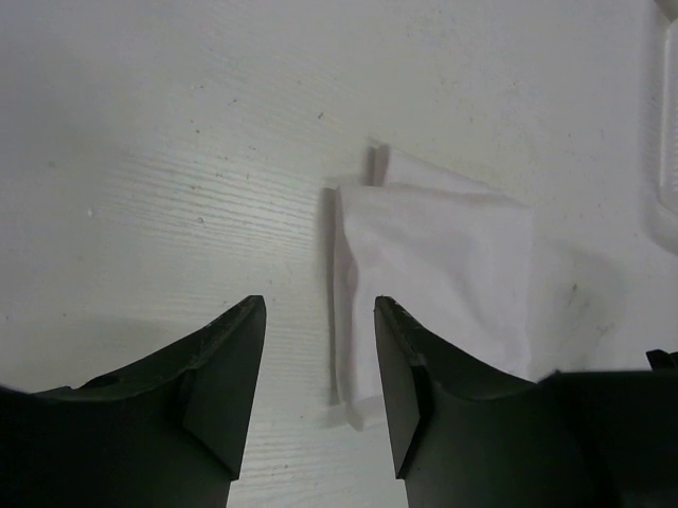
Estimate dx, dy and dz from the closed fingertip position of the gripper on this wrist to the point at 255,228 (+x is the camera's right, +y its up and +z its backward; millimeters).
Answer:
(-37, 34, -80)

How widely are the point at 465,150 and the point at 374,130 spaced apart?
0.095 meters

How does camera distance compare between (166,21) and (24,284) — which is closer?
(24,284)

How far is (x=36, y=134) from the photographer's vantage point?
17.4cm

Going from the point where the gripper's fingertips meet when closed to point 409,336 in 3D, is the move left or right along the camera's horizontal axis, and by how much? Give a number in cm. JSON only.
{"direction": "right", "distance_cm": 2.4}

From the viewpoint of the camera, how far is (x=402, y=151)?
0.275 meters

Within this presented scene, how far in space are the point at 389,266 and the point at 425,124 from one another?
0.388 feet

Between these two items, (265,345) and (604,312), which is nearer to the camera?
(265,345)

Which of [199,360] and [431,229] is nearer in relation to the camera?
[199,360]

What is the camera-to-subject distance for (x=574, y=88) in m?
0.436

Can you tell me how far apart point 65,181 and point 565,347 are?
1.454ft

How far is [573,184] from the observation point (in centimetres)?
43.1

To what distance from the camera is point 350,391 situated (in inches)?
10.00

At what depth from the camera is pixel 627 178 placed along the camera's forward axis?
0.508 metres

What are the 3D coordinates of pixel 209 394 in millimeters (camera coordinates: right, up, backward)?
(-26, -29, -87)

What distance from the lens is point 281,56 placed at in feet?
0.787

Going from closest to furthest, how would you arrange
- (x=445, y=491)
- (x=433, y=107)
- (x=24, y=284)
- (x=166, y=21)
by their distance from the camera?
(x=445, y=491)
(x=24, y=284)
(x=166, y=21)
(x=433, y=107)

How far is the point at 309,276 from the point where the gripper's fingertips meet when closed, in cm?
10.0

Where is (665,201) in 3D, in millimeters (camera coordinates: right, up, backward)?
(461, 80, -563)

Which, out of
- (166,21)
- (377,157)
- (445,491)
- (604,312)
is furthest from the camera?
(604,312)

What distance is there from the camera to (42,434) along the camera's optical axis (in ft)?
0.142

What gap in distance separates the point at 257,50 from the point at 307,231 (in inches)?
4.19

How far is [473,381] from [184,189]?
17.8 cm

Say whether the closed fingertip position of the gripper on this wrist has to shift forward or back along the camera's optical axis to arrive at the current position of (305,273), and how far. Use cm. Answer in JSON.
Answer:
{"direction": "forward", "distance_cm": 9.7}

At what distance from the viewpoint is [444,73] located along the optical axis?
0.320 meters

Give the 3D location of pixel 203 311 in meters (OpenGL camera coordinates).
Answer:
(-0.066, -0.027, -0.213)

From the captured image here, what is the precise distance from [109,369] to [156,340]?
0.92 inches
